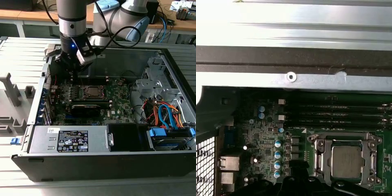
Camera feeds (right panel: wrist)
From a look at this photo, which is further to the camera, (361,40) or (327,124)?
(361,40)

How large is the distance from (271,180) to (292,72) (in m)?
0.19

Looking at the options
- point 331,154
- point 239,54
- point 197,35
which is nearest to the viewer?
point 239,54

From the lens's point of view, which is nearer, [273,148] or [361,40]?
[273,148]

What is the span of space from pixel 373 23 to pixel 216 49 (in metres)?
0.26

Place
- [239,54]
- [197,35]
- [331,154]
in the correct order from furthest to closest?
1. [197,35]
2. [331,154]
3. [239,54]

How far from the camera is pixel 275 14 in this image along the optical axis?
0.25 metres

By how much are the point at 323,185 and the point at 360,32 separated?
232 mm

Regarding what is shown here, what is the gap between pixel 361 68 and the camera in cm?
7.6

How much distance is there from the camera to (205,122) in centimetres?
12.0

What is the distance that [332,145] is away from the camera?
0.22 meters

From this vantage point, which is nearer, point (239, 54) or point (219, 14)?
point (239, 54)

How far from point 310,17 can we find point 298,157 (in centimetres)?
20.7

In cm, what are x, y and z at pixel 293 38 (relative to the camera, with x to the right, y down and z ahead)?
(0.0, -9.1, 24.8)

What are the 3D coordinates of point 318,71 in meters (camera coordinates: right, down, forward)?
(0.011, -0.012, 0.075)

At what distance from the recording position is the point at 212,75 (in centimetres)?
7.4

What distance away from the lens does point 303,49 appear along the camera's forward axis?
7.4 centimetres

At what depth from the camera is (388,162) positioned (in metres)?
0.23

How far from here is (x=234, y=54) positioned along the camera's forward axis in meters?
0.07

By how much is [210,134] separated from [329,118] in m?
0.15

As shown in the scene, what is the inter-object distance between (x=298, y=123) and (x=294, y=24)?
0.494 feet

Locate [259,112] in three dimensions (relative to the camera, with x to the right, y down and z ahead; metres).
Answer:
(-0.048, 0.019, 0.219)

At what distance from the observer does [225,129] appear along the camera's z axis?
0.21 metres
